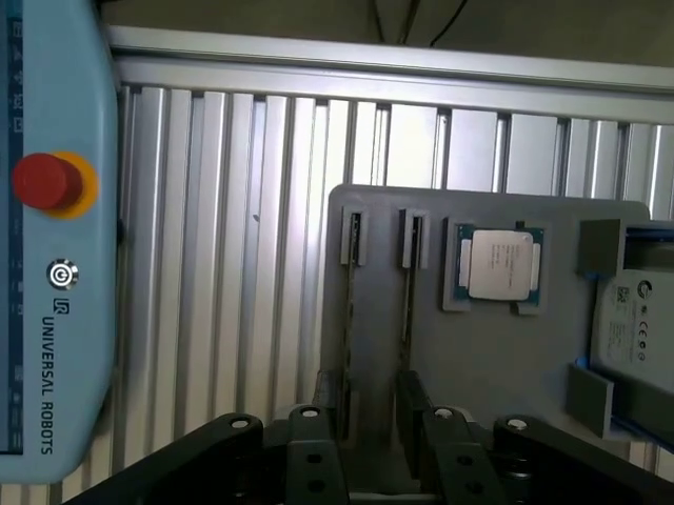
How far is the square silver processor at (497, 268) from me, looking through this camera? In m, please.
Roughly 0.25 metres.
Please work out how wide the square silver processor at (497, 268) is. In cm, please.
About 4 centimetres.
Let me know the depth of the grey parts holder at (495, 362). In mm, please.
The grey parts holder at (495, 362) sits about 267 millimetres away.
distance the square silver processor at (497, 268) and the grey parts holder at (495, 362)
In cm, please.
That's roughly 6 centimetres.
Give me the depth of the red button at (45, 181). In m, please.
Looks like 0.21 metres.
